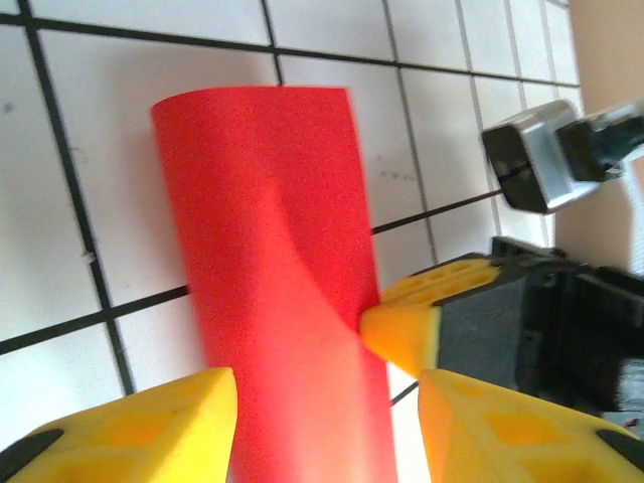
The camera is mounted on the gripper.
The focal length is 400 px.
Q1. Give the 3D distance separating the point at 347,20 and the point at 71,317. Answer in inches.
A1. About 8.2in.

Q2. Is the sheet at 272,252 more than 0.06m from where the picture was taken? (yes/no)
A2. Yes.

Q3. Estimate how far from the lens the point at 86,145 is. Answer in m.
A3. About 0.137m.

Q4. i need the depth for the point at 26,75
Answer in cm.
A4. About 12.7cm.

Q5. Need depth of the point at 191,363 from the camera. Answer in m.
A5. About 0.157m.

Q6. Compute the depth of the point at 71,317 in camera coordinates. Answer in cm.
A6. About 13.1cm.

